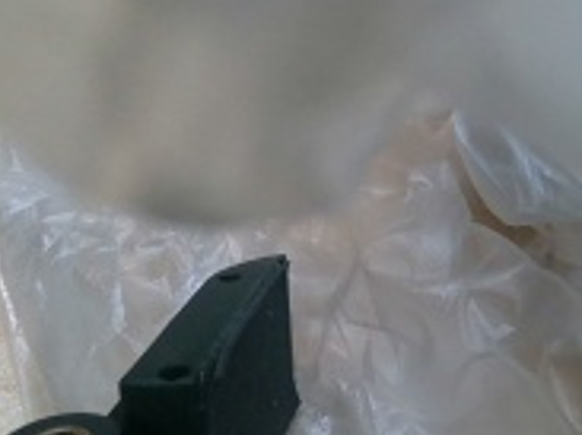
Compute the depth difference, the spot at pixel (418,77) minus the spot at pixel (224,354). Measure in cm. -> Roughly 6.1 cm.
The spot at pixel (313,233) further away than the spot at pixel (233,303)? (yes/no) -> yes
How far is the spot at pixel (472,427) located from the bag at (459,366) (cm)? -> Around 0.8 cm, point to point.
What is the depth value of the bag at (459,366) (cm)? -> 9.2 cm.
Work out how far the spot at pixel (418,77) is from the spot at pixel (313,233). Measure in cm. -> It's about 4.3 cm.
Which object has the greater depth, the spot at pixel (472,427) or the spot at pixel (217,195)? -> The spot at pixel (217,195).
